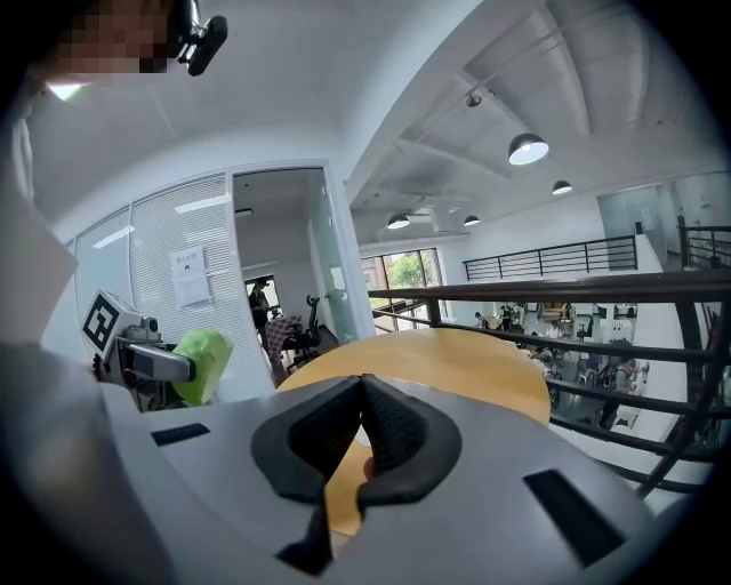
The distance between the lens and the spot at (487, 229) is seventeen feet.
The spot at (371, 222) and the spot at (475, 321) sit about eighteen feet from each other.
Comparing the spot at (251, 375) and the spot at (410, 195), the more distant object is the spot at (410, 195).
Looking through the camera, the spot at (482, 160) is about eleven feet away.
